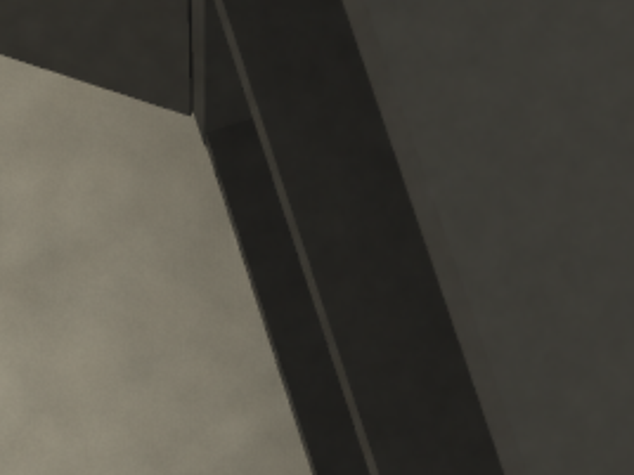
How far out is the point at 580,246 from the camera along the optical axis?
0.23m

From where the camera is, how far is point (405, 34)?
0.767 ft

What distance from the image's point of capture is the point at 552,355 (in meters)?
0.23

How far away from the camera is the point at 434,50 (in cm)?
23.4
